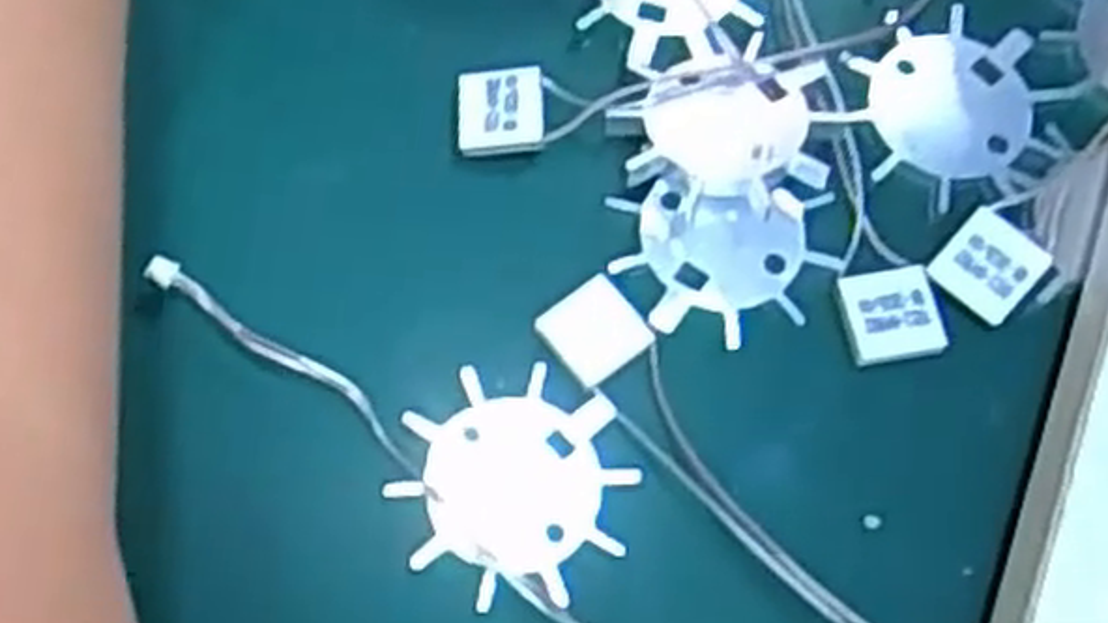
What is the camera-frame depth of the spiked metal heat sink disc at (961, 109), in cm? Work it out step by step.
Edge pixels: (877, 181), (1058, 89)
Actual size parallel to the image plane ≈ 3.7 cm
Size in the image = √((1058 - 877)² + (181 - 89)²) = 203 px
Focal length ≈ 1420 px
Depth = focal length · actual size / size in the image = 1420 · 3.7 / 203 = 25.9 cm
